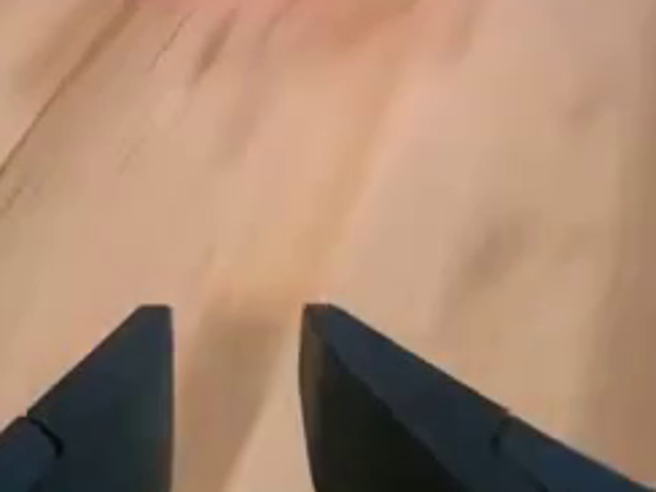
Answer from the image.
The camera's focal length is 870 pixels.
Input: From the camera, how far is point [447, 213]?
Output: Roughly 343mm.
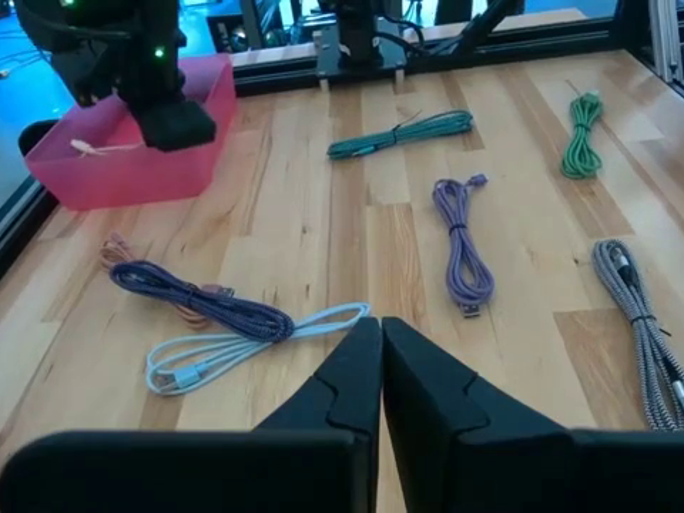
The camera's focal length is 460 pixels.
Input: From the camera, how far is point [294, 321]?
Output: Roughly 359mm.
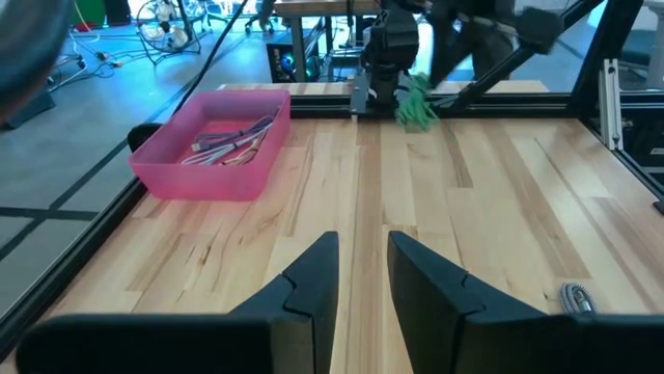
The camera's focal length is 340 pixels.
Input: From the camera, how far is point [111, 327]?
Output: Roughly 35mm.
